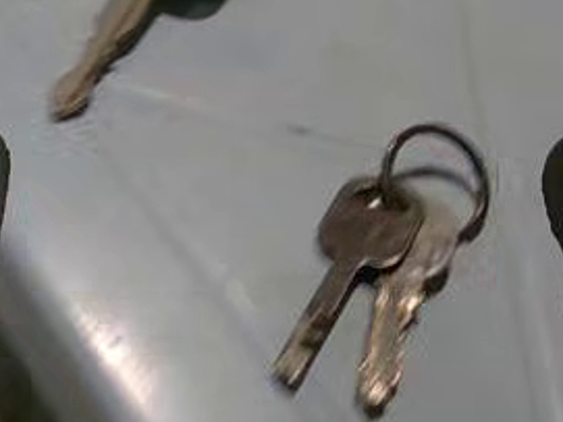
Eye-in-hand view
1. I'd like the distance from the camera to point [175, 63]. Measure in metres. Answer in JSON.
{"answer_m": 0.19}
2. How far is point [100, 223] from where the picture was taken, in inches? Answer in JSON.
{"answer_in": 6}
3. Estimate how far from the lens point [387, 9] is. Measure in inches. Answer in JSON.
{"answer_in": 8}
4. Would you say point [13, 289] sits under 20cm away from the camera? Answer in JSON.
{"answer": true}
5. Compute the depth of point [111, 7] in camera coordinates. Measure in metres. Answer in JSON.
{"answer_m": 0.19}
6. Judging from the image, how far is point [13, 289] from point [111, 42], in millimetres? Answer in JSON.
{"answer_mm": 61}
